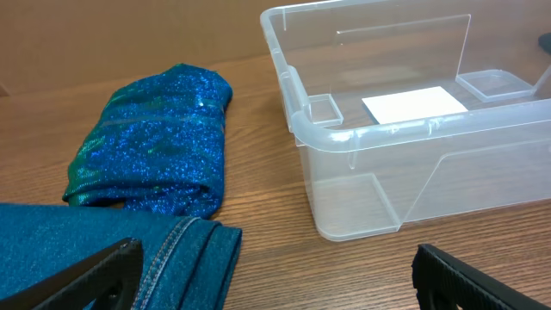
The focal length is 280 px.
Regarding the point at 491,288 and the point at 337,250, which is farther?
the point at 337,250

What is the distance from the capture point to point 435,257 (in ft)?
0.27

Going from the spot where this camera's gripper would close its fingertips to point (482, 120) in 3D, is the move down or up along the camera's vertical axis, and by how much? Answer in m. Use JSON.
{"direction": "up", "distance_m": 0.055}

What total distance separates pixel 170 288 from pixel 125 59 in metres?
0.52

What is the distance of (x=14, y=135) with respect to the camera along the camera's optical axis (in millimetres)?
445

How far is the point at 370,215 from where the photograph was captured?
0.23 metres

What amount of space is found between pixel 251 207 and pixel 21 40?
553 mm

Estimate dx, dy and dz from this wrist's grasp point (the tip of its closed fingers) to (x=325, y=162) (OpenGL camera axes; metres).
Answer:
(0.033, 0.030, -0.088)

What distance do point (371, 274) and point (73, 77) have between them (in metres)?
0.64

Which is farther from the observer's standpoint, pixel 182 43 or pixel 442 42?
pixel 182 43

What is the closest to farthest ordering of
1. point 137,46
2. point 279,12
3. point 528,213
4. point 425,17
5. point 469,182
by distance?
point 469,182 → point 528,213 → point 279,12 → point 425,17 → point 137,46

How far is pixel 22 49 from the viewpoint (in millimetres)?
513

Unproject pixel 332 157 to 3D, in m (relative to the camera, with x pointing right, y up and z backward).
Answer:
(0.035, -0.001, -0.179)

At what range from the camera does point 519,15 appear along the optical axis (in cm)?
39.0

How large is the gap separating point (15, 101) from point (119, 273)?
2.184 feet

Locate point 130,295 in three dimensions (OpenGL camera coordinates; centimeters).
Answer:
(-4.7, -4.5, -8.9)

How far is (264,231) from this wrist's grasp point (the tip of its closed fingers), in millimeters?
180

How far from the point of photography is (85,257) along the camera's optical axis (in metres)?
0.21

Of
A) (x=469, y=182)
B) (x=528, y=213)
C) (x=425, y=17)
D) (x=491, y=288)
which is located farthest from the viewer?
(x=425, y=17)

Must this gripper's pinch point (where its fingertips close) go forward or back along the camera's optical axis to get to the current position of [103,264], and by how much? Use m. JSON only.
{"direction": "back", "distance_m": 0.019}

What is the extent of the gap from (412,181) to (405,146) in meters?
0.04

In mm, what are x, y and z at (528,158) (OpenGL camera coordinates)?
(191, -1, -211)

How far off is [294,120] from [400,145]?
0.07 m

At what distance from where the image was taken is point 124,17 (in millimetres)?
508

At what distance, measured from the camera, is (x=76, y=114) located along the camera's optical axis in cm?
47.6

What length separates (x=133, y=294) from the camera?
9.1 centimetres

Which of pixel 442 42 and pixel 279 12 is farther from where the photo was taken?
pixel 442 42
